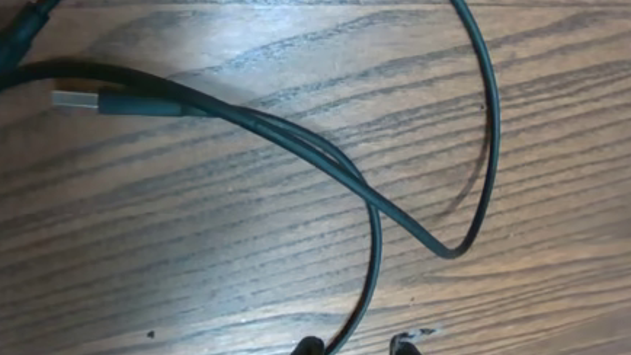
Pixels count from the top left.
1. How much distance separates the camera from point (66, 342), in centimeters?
18.6 cm
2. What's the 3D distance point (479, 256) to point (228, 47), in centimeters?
15.1 cm
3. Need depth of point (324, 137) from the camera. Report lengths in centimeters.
19.1 cm
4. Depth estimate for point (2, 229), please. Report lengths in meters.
0.170 m
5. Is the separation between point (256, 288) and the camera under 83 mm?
no
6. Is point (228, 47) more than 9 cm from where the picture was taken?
yes
